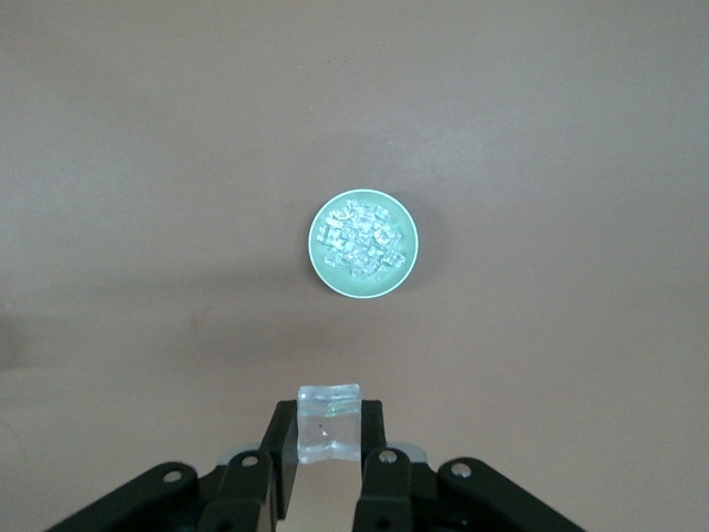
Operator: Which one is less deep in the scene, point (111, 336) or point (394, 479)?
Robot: point (394, 479)
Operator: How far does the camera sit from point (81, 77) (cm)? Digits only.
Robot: 55.4
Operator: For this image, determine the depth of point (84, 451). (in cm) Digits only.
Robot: 63.9
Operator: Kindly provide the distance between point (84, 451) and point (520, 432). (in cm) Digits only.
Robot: 64.7
